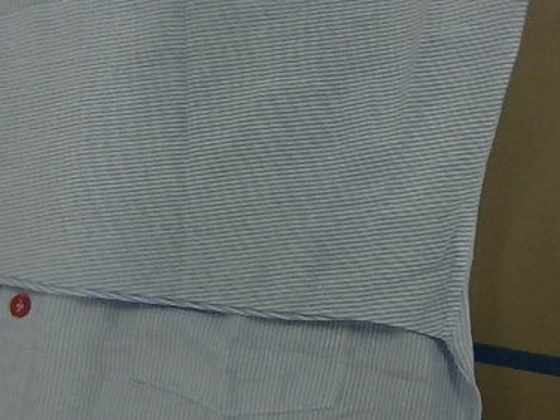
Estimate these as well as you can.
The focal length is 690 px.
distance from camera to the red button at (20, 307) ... 37.4 cm.
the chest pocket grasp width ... 5.2 cm.
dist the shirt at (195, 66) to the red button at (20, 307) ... 16.3 cm.
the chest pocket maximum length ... 11.5 cm.
